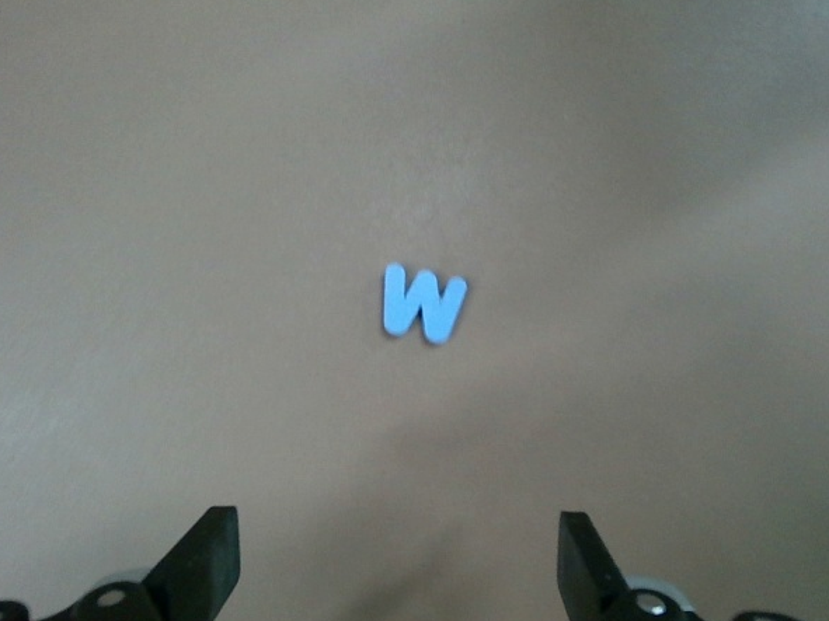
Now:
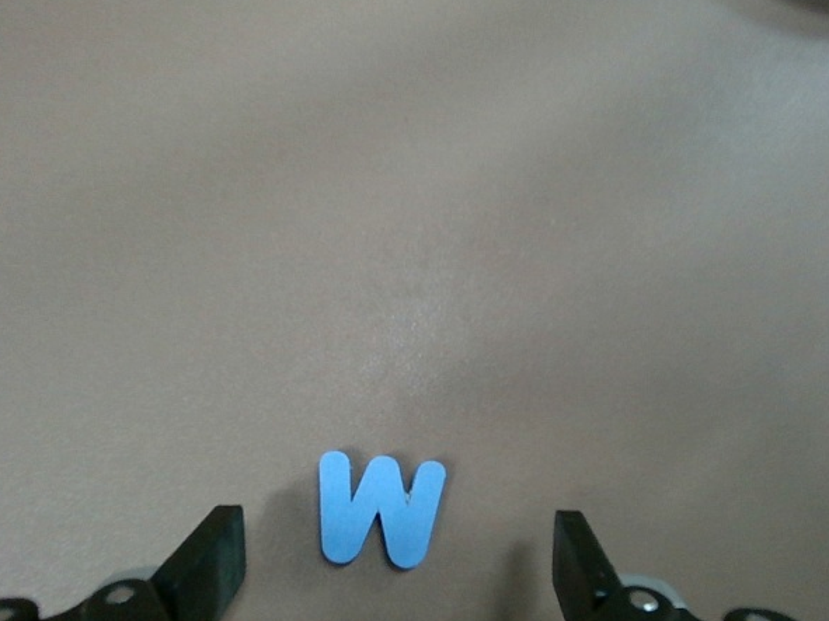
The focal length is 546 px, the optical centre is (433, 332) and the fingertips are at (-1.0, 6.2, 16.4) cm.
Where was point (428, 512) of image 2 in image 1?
[453, 310]
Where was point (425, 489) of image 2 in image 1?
[452, 296]
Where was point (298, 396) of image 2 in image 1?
[370, 226]
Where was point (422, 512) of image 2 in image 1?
[449, 310]
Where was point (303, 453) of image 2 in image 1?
[374, 264]
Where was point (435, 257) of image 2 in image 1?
[475, 137]
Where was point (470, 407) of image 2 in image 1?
[488, 246]
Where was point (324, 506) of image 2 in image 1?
[386, 298]
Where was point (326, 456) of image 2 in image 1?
[389, 266]
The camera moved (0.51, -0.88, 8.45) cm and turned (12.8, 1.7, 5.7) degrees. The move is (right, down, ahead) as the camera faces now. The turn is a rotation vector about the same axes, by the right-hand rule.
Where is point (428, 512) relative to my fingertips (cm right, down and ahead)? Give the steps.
Match in image 1: (453, 310)
Lens distortion: small
Corrected for the turn = (453, 310) rotated by (-12.8, -1.7, -5.7) degrees = (441, 432)
Shift in y = 432 - 512 = -80 px
Pixels from centre = 432 - 332 = 100 px
Depth = (focal length × move down - pixels from centre × move ahead) / shift = (546 × (-0.88) - 100 × 8.45) / (-80) = (-480.48 - 845) / (-80) = -1325.48 / (-80) = 16.6 cm
Right of the camera = (x - centre x) × depth / focal length = (428 - 433) × 16.6 / 546 = -0.2 cm
Down from the camera = (y - centre y) × depth / focal length = (512 - 332) × 16.6 / 546 = 5.5 cm
Offset = (right, down, depth) - fingertips = (-0.2, 5.5, 16.6) - (-1.0, 6.2, 16.4) = (0.8, -0.7, 0.2) cm
If I closed now, would that point be between the fingertips? yes
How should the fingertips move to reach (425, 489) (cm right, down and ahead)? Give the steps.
Match in image 1: (452, 296)
Lens distortion: small
Corrected for the turn = (452, 296) rotated by (-12.8, -1.7, -5.7) degrees = (438, 418)
Shift in y = 418 - 489 = -71 px
Pixels from centre = 418 - 332 = 86 px
Depth = (focal length × move down - pixels from centre × move ahead) / shift = (546 × (-0.88) - 86 × 8.45) / (-71) = (-480.48 - 726.7) / (-71) = -1207.18 / (-71) = 17.0 cm
Right of the camera = (x - centre x) × depth / focal length = (425 - 433) × 17.0 / 546 = -0.2 cm
Down from the camera = (y - centre y) × depth / focal length = (489 - 332) × 17.0 / 546 = 4.9 cm
Offset = (right, down, depth) - fingertips = (-0.2, 4.9, 17.0) - (-1.0, 6.2, 16.4) = (0.8, -1.3, 0.6) cm
If I closed now, would that point be between the fingertips? maybe
